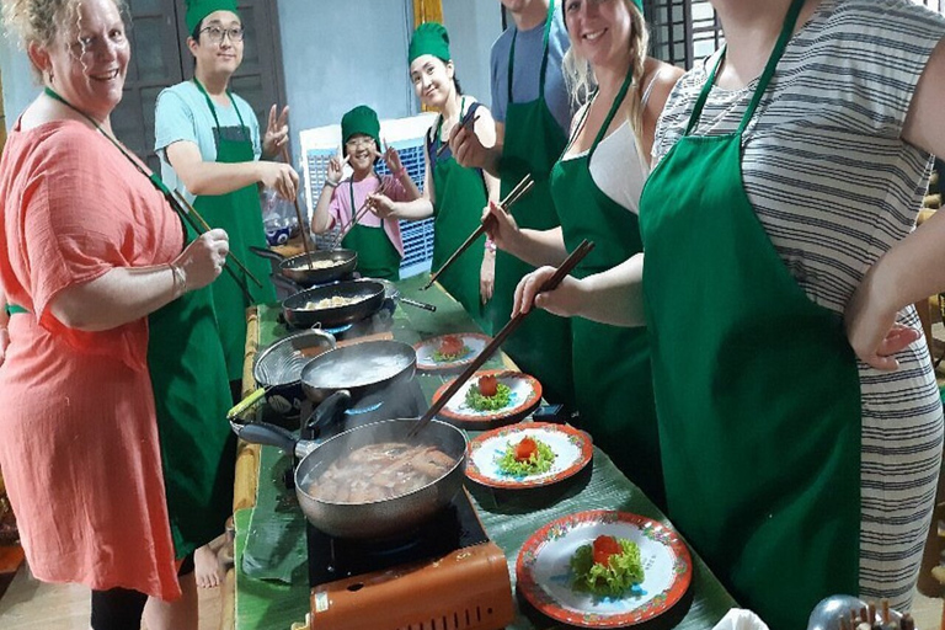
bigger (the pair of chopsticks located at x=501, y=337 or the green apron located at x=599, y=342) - The green apron
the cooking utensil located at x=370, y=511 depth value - 1.56 metres
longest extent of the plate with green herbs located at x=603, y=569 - 0.25 metres
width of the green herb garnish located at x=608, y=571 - 0.10 metres
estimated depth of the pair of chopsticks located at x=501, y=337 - 1.83 metres
